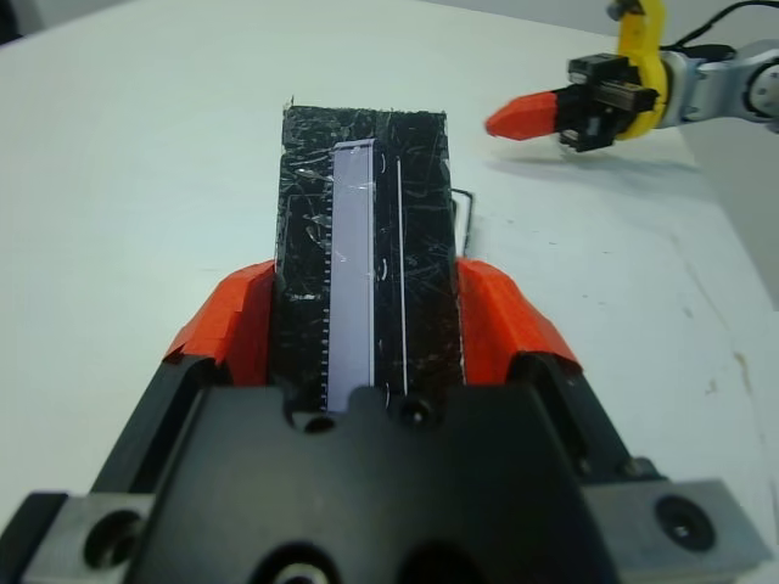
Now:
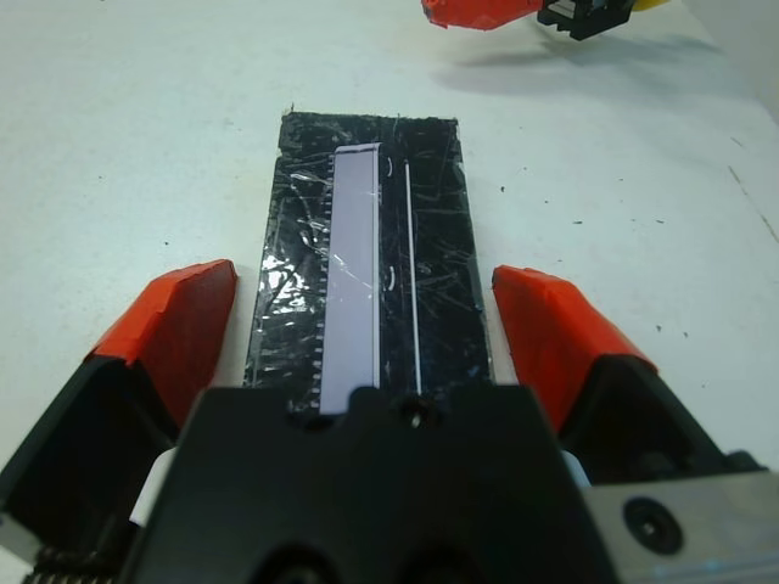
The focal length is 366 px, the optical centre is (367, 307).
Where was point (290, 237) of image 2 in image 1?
moved
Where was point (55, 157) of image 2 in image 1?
hidden
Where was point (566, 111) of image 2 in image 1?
[566, 191]
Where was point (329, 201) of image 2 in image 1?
moved
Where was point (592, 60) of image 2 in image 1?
[595, 168]
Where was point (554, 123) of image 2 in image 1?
[555, 196]
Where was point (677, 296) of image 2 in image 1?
[605, 285]
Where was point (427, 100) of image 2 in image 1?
[480, 174]
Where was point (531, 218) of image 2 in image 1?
[525, 235]
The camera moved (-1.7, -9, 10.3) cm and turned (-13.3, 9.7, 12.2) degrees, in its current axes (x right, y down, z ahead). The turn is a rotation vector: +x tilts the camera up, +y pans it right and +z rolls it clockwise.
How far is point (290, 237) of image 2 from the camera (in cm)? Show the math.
In image 1: it moved, so can't triangulate
Estimated depth: about 11.0 cm
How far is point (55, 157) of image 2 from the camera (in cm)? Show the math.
In image 1: hidden, so can't triangulate
Estimated depth: about 13.5 cm
